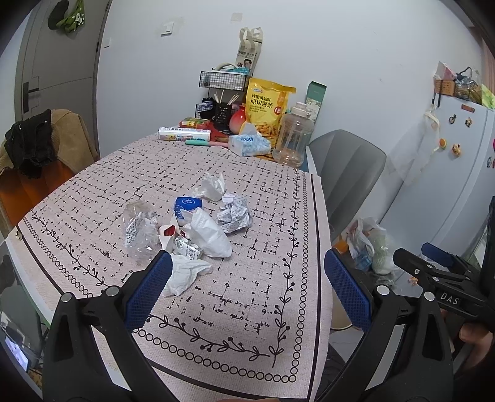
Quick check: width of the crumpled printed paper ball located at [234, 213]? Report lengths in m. roughly 0.059 metres
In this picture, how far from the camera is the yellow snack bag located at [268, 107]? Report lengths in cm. roughly 74.1 centimetres
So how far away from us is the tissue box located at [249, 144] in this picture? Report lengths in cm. roughly 63.3 centimetres
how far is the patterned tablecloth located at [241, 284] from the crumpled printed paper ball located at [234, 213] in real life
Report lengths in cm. roughly 12.0 centimetres
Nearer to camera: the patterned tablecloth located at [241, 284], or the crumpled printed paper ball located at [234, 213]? the patterned tablecloth
